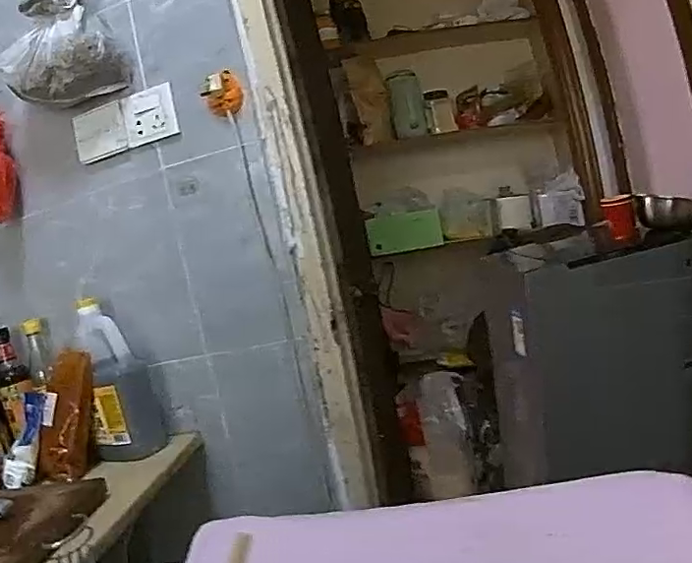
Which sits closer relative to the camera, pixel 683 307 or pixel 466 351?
pixel 683 307

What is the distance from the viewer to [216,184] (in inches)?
34.62

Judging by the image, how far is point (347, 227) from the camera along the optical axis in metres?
1.69

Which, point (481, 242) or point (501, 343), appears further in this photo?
point (481, 242)

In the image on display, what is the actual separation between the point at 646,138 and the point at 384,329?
3.210ft

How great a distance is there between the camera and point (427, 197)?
84.56 inches

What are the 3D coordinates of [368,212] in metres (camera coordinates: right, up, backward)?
(0.075, 0.236, -2.041)

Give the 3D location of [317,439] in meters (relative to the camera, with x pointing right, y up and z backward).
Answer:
(-0.043, -0.243, -0.910)

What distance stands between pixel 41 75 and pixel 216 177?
1.035 feet

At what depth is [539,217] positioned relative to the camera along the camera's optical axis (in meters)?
2.00

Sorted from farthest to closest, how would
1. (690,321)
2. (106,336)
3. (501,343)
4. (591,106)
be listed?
(591,106), (501,343), (690,321), (106,336)

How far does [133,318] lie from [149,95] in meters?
0.35

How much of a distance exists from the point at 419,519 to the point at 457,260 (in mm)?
1608

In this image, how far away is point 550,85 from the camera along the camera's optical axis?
203.1cm

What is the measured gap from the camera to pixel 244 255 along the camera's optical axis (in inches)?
34.98

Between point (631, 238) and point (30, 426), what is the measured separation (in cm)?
128.1

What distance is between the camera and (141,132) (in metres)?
0.87

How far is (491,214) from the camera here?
200.9 centimetres

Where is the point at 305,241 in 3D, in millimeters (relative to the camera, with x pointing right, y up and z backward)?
(-58, 59, -885)

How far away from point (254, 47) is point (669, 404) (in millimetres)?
1090

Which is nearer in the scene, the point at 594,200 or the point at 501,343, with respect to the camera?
the point at 501,343

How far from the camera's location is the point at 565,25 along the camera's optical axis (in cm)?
189.2

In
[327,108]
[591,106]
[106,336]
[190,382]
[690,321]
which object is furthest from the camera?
[591,106]
